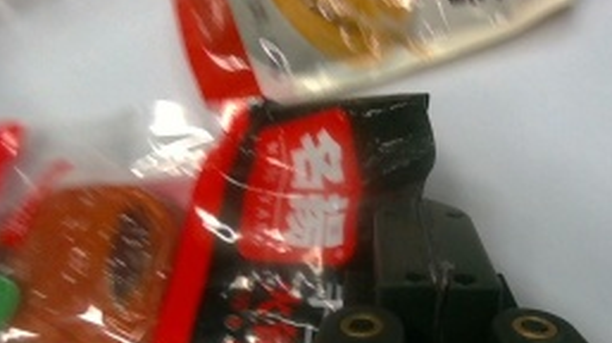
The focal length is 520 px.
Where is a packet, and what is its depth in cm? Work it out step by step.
Location: (320, 13)
Endpoints: (179, 19), (544, 19)
Apparent size = 544 - 179 = 365 px
Actual size ≈ 13.0 cm
Distance from the camera = focal length * actual size / apparent size = 520 * 13.0 / 365 = 18.5 cm
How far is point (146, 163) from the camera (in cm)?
17.6
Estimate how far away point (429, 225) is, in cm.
10.0
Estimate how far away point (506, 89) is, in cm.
17.9
